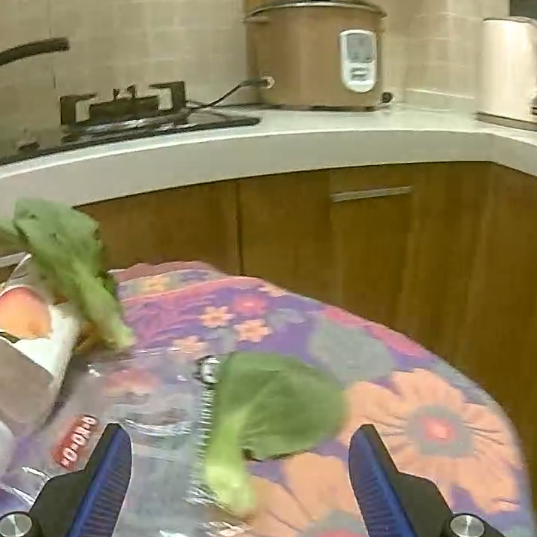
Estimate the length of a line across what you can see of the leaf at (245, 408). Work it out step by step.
Real size: about 5.8 cm
Edges: (215, 376), (289, 455)
Apparent size = sqrt((289 - 215)^2 + (455 - 376)^2) = 108 px
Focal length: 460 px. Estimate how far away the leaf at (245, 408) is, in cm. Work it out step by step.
Distance from the camera = focal length * real size / apparent size = 460 * 5.8 / 108 = 24.7 cm
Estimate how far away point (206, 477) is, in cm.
19.9
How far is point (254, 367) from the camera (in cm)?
25.6
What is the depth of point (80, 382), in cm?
29.8
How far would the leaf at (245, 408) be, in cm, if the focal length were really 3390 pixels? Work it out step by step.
Distance from the camera = focal length * real size / apparent size = 3390 * 5.8 / 108 = 182.1 cm
